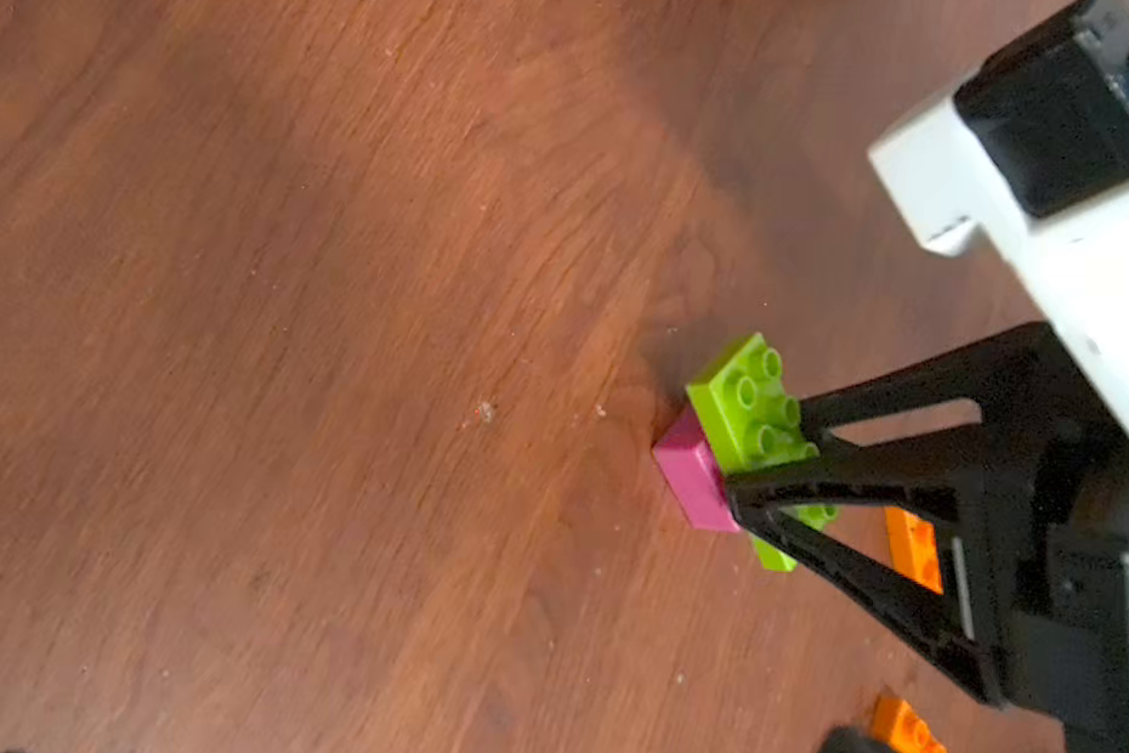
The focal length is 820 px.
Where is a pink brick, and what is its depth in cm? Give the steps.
Pixel: (687, 465)
Opposite edges: (671, 428), (715, 530)
Apparent size = sqrt((715 - 671)^2 + (530 - 428)^2) = 111 px
Actual size: about 3.7 cm
Depth = focal length * actual size / apparent size = 820 * 3.7 / 111 = 27.3 cm
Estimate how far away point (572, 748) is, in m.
0.240
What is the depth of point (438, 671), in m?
0.219
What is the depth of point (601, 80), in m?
0.274
